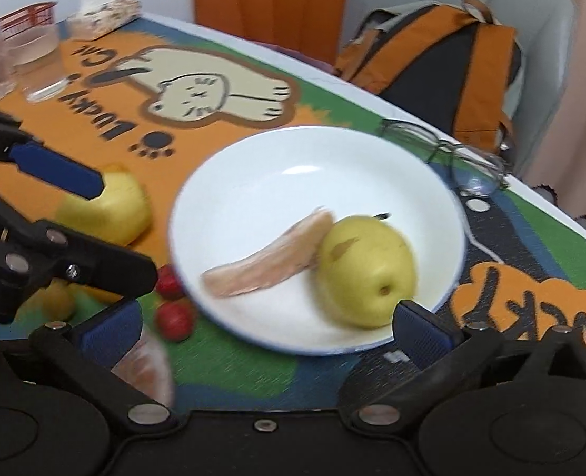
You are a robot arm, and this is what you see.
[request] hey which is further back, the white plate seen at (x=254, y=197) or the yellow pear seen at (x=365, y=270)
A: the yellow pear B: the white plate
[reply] B
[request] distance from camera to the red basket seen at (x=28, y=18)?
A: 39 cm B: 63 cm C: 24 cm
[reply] B
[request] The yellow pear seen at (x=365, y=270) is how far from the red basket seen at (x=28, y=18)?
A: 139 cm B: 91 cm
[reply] B
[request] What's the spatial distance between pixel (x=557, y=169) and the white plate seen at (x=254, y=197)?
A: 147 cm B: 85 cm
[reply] A
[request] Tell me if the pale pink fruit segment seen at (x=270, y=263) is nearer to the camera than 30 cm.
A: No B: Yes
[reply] B
